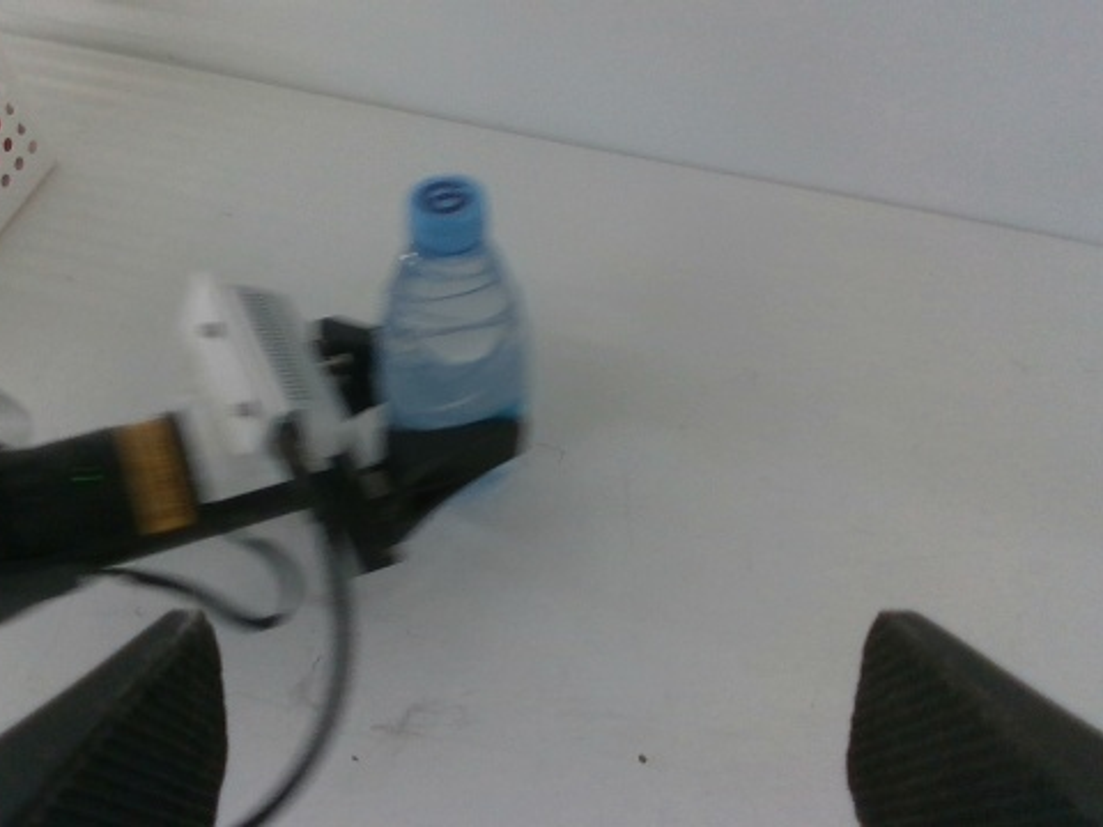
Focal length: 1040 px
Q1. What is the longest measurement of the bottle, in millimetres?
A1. ~99 millimeters.

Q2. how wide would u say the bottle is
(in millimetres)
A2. ~52 millimeters.

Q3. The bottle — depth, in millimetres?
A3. ~392 millimeters.

